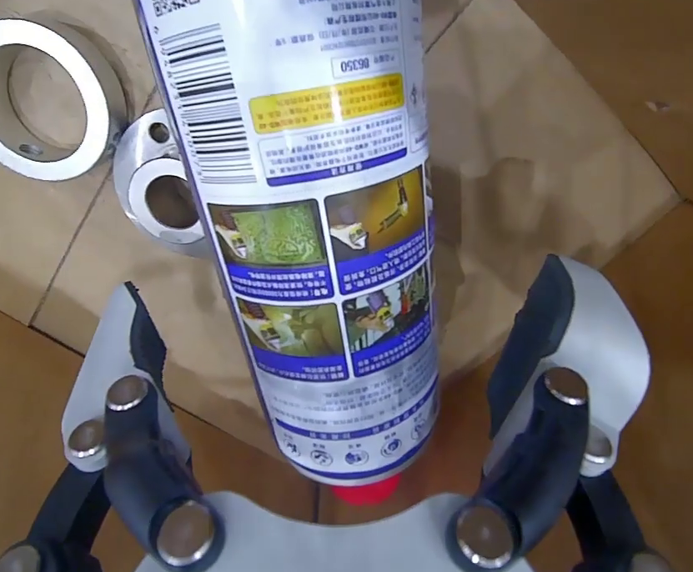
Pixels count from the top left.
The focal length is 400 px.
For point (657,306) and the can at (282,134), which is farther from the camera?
Point (657,306)
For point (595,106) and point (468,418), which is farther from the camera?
Point (468,418)
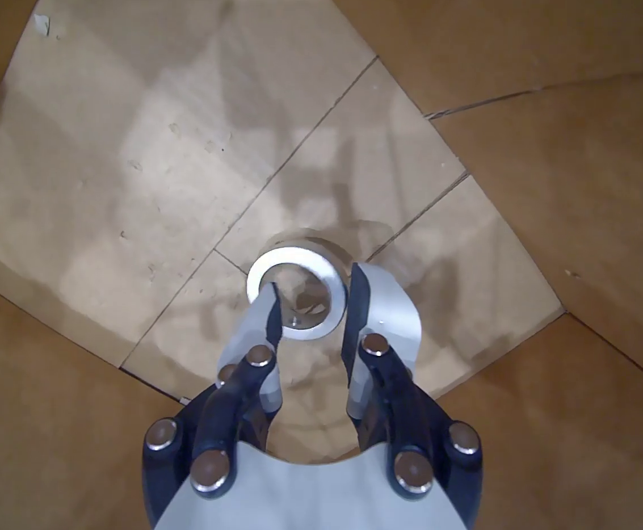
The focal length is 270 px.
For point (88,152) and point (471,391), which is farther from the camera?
Point (471,391)
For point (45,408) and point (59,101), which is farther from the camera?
Point (45,408)
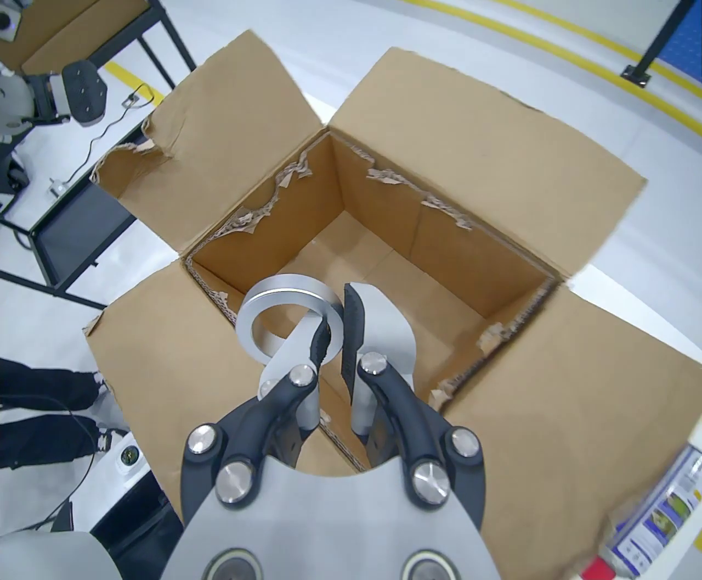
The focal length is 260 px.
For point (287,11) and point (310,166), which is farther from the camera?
Point (287,11)
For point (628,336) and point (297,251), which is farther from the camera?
Point (297,251)
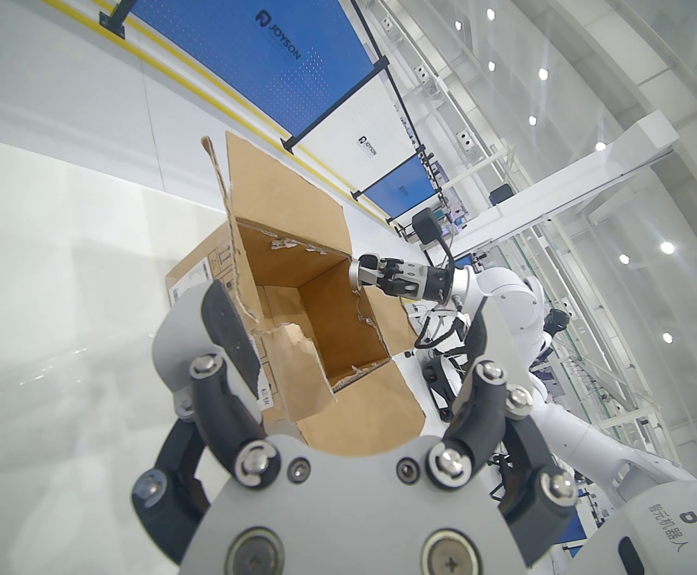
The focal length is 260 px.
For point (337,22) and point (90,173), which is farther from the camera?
Point (337,22)
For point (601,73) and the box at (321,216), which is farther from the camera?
Point (601,73)
